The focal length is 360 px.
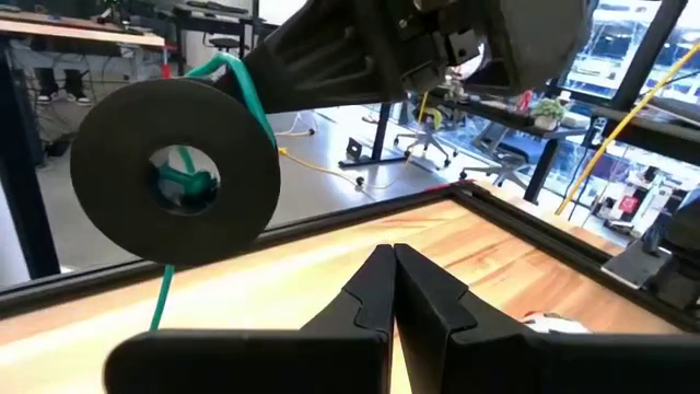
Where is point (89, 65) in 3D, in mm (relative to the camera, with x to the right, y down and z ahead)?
(-2117, -1087, 2806)

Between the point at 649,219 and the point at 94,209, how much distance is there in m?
3.473

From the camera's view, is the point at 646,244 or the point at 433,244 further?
the point at 646,244

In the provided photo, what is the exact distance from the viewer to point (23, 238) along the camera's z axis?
1145mm

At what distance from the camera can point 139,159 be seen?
0.375ft

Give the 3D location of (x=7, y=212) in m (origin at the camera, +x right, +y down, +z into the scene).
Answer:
(-1.070, 0.037, 1.084)

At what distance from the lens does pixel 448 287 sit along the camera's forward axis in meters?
0.073

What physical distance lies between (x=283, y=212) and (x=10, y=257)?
1286 mm

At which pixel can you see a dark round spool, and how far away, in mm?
(176,176), 123 mm

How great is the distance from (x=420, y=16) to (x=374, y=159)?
321.6cm

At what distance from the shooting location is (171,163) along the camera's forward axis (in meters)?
0.122

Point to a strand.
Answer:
(162,297)

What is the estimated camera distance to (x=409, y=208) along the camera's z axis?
25.66 inches

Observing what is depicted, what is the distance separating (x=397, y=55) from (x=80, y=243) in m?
1.980

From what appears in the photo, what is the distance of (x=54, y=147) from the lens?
2.380 m

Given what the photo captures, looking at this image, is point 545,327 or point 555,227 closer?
point 545,327

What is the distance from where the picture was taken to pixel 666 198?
2.613 meters

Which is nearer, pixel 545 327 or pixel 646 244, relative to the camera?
pixel 545 327

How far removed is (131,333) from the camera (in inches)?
12.75
